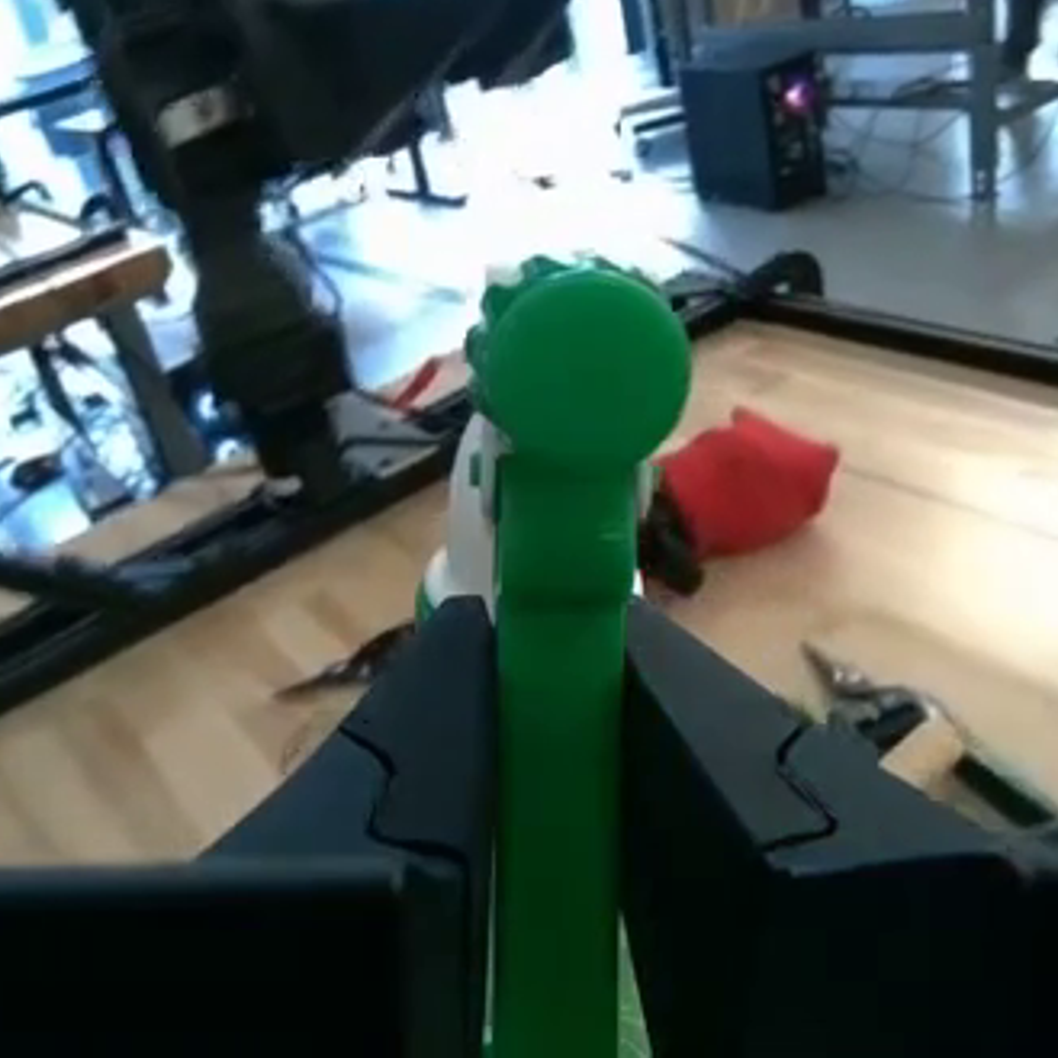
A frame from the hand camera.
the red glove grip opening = 8 centimetres
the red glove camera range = 54 centimetres
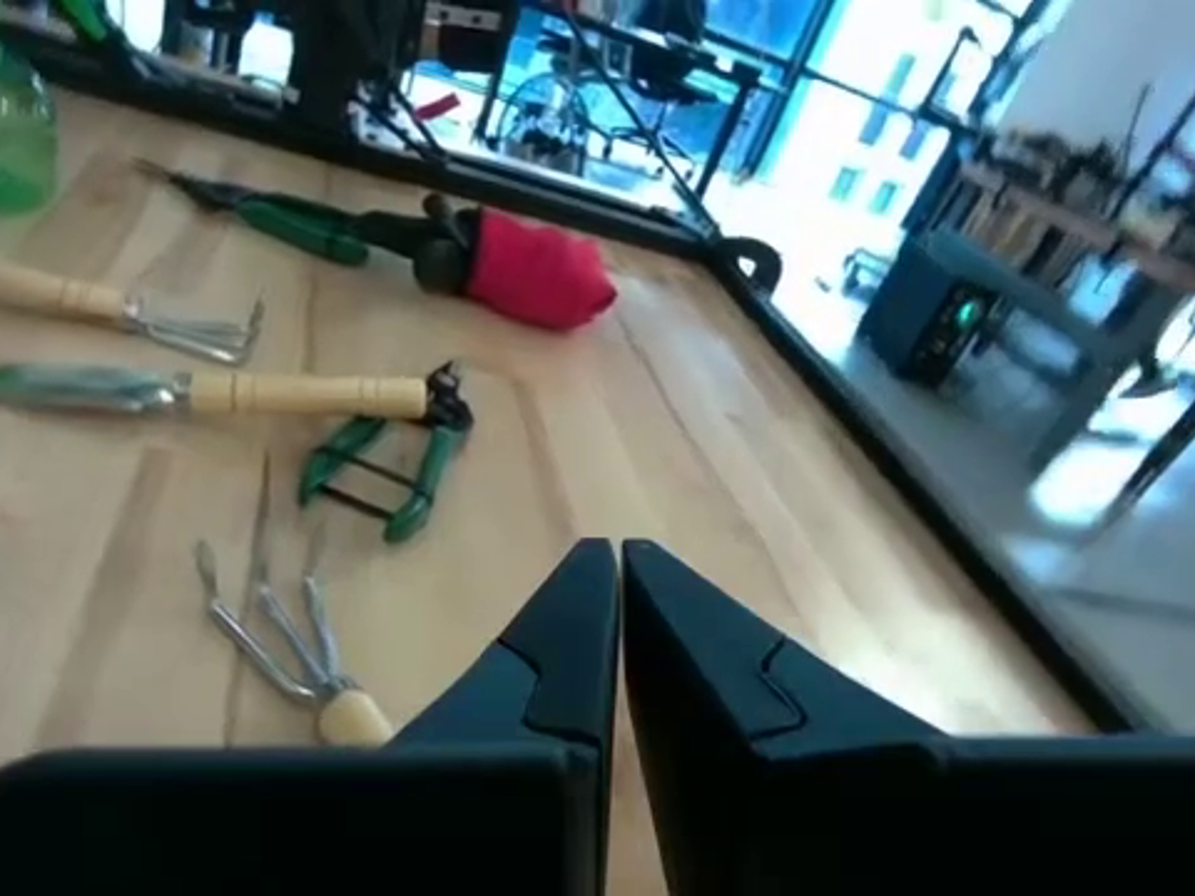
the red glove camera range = 50 centimetres
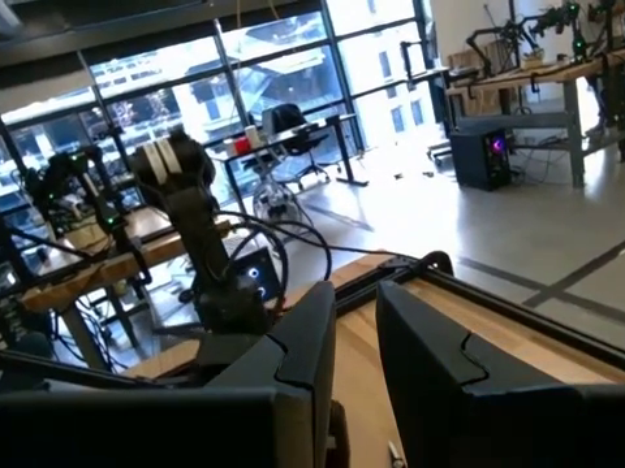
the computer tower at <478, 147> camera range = 345 centimetres
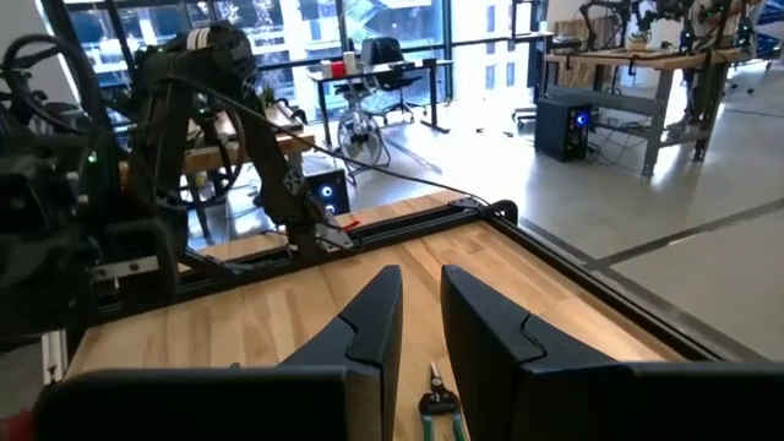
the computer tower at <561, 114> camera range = 334 centimetres
